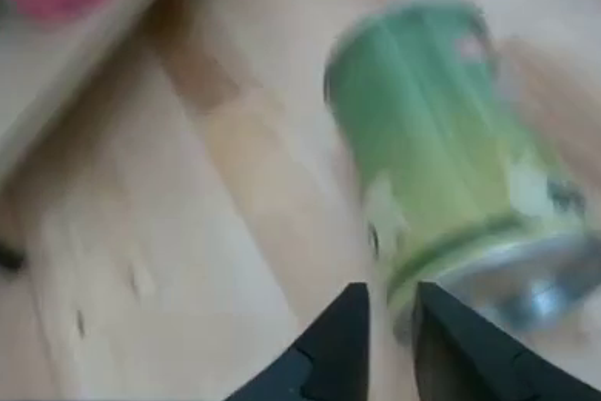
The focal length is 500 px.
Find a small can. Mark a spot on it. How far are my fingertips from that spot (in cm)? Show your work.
Where the fingertips would meet: at (392, 304), depth ~ 10.9 cm
Small can: at (483, 230), depth ~ 12.5 cm
Forward = object depth - fingertip depth = 12.5 - 10.9 = 1.6 cm
Right of the fingertips ~ 2.4 cm
Down from the fingertips ~ -1.6 cm
Distance = sqrt(forward**2 + right**2 + down**2) = sqrt(1.6**2 + 2.4**2 + (-1.6)**2) = 3.3 cm
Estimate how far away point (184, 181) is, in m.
0.240
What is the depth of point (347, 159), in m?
0.225
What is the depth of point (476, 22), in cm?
17.2
